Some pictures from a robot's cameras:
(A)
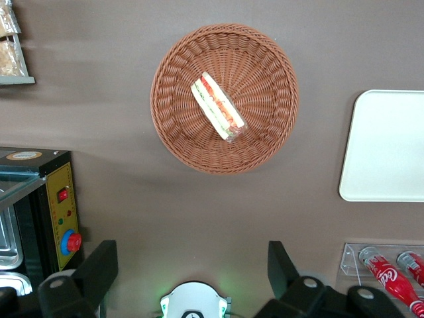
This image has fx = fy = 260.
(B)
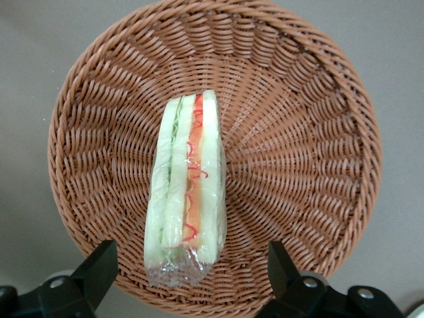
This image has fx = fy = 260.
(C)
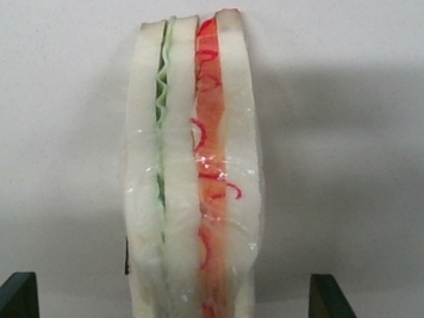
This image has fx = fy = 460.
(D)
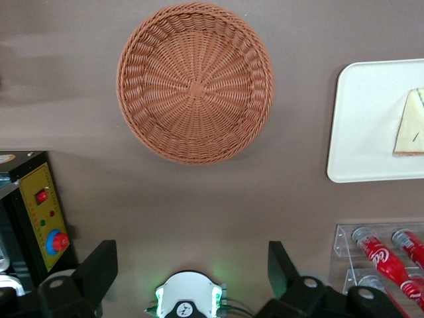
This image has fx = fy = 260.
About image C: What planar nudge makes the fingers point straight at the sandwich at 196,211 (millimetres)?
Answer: right by 7 mm / up by 25 mm
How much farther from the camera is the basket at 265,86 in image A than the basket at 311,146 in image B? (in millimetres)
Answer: 279 mm
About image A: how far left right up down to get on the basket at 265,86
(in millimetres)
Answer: right by 122 mm / up by 147 mm
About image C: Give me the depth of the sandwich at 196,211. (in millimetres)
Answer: 160 mm
